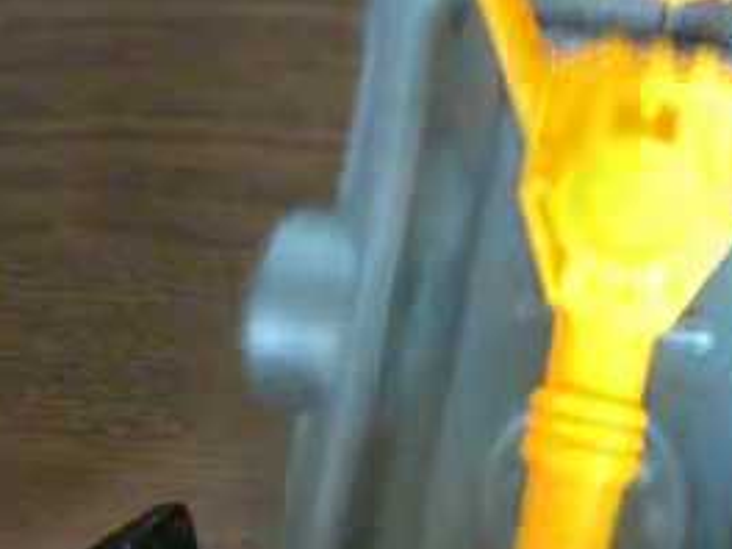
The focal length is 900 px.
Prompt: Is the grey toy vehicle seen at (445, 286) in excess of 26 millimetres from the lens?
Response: yes

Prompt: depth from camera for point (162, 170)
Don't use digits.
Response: one hundred thirty-seven millimetres

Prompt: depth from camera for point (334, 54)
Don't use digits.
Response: one hundred thirty millimetres

